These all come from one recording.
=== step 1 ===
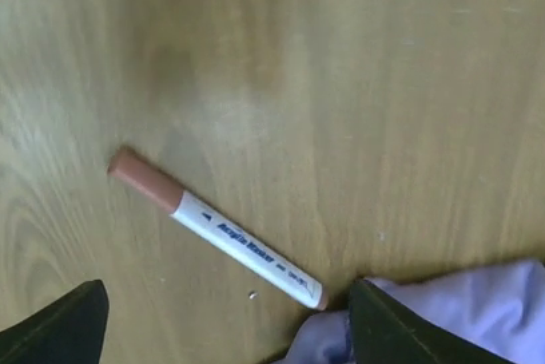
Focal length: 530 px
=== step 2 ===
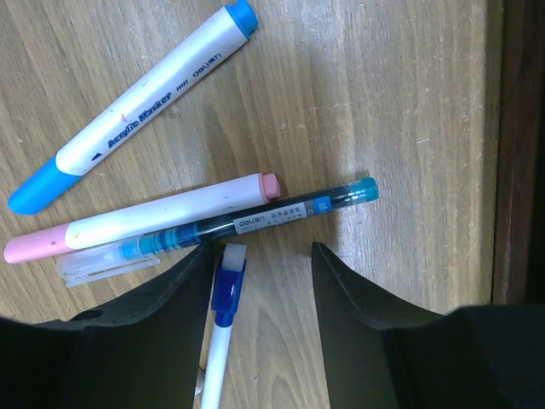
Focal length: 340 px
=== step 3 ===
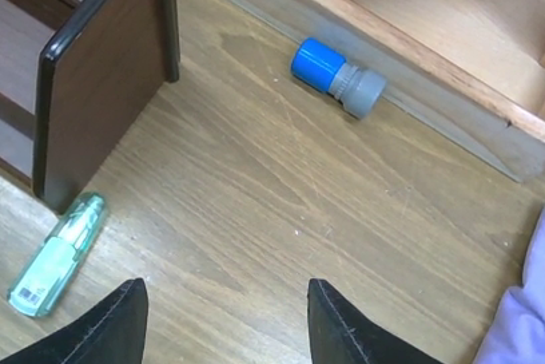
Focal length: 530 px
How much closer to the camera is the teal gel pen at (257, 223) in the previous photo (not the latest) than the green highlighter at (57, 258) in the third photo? 18 cm.
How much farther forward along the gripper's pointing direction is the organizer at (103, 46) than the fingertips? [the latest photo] 15 cm.
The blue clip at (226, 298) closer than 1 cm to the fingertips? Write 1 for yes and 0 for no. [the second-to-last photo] 0
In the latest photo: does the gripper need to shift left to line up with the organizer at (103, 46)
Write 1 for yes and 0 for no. 1
